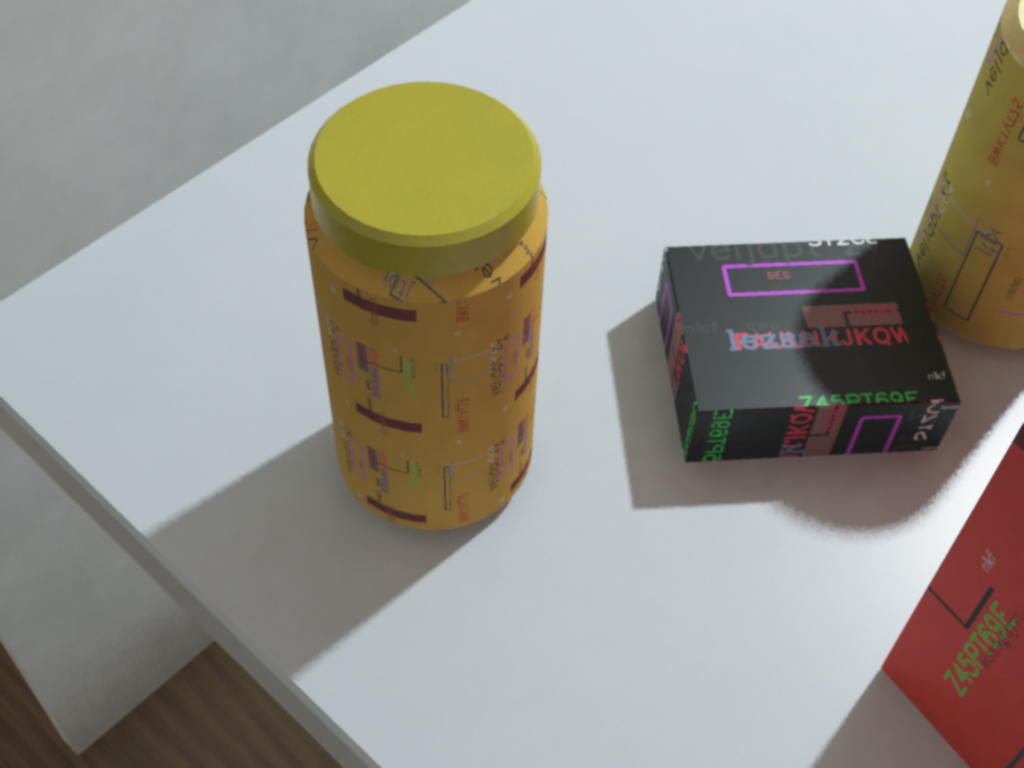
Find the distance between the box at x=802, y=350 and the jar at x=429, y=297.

roughly 16.1cm

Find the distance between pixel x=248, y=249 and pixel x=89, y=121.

roughly 24.0cm

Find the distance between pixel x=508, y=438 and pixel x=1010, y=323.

roughly 19.3cm

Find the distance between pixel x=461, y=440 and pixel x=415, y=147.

roughly 9.2cm

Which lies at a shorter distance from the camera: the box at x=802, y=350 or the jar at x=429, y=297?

Closer: the jar

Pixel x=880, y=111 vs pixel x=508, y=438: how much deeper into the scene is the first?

The gap is 15.7cm.

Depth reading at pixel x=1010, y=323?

About 47.3cm from the camera.

